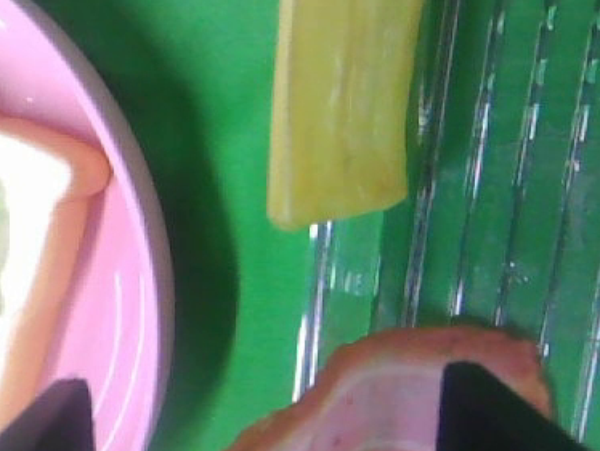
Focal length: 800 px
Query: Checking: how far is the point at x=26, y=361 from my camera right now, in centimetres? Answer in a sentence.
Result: Seen from the camera, the point at x=26, y=361 lies at a depth of 22.9 cm.
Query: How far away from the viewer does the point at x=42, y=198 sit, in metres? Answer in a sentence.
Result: The depth of the point at x=42, y=198 is 0.211 m.
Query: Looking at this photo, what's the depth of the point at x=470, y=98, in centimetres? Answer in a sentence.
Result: The estimated depth of the point at x=470, y=98 from the camera is 19.9 cm.
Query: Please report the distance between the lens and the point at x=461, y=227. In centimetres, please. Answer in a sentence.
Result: The estimated depth of the point at x=461, y=227 from the camera is 20.4 cm.
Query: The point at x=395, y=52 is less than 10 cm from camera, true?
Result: no
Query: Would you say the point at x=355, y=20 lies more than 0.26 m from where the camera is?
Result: no
